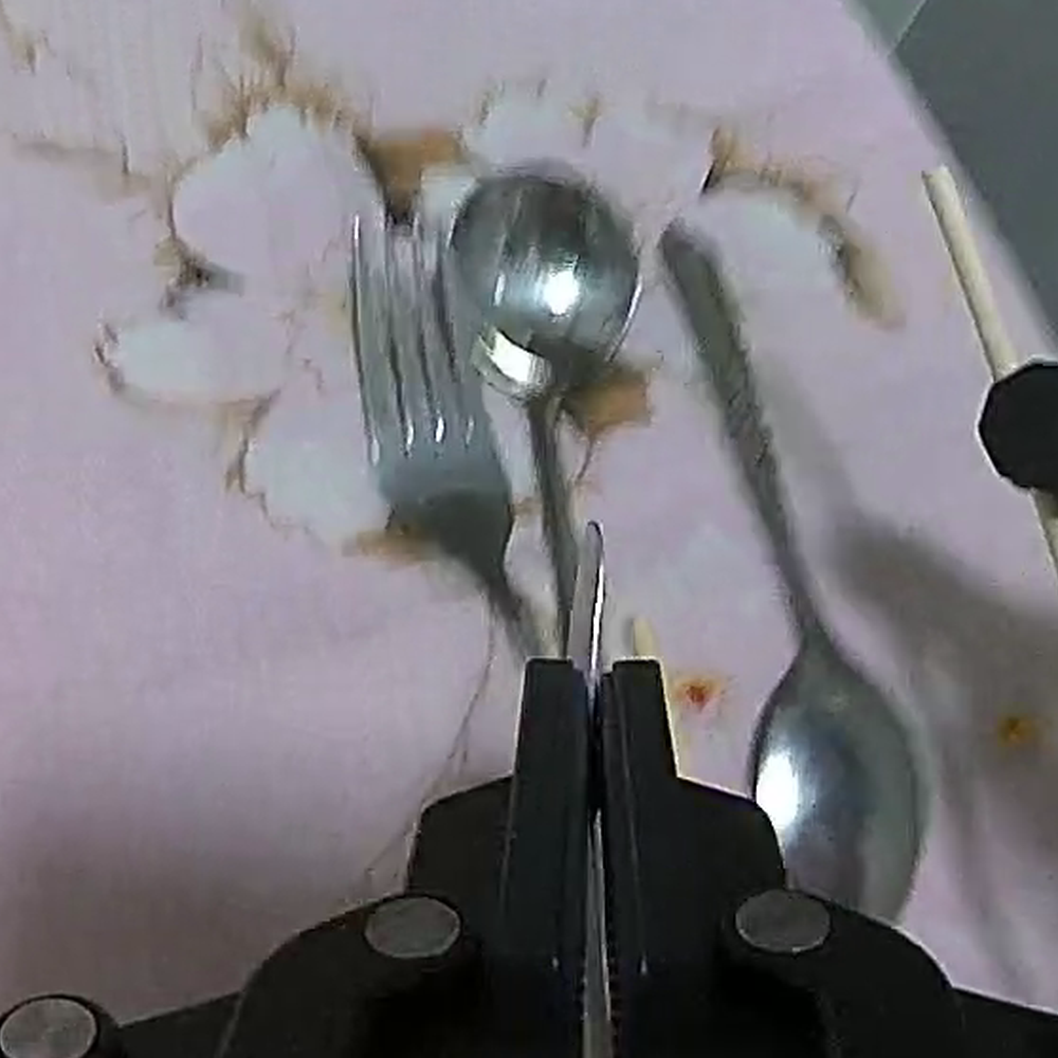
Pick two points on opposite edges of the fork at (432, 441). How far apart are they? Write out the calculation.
Physical size ≈ 2.4 cm
Edge pixels: (370, 461), (488, 424)
Apparent size = √((488 − 370)² + (461 − 424)²) = 124 px
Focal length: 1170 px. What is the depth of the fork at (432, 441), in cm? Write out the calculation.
Distance = focal length × physical size ÷ apparent size = 1170 × 2.4 ÷ 124 = 22.6 cm
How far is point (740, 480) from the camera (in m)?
0.24
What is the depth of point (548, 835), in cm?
9.3
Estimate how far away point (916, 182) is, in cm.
31.6
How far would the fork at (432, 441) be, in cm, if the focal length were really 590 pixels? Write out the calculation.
Distance = focal length × physical size ÷ apparent size = 590 × 2.4 ÷ 124 = 11.4 cm
